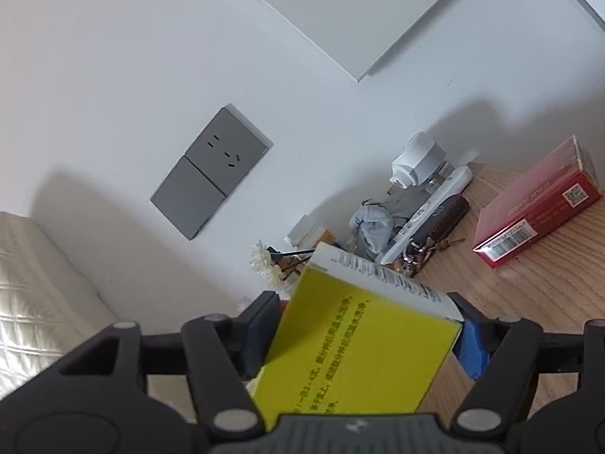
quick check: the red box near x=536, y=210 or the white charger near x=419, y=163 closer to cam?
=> The red box
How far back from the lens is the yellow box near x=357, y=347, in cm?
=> 11.0 centimetres
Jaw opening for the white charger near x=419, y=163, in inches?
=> 1.8 inches
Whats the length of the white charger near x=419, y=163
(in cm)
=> 6.7 centimetres
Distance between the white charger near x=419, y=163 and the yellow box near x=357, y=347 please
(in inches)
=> 15.2 inches
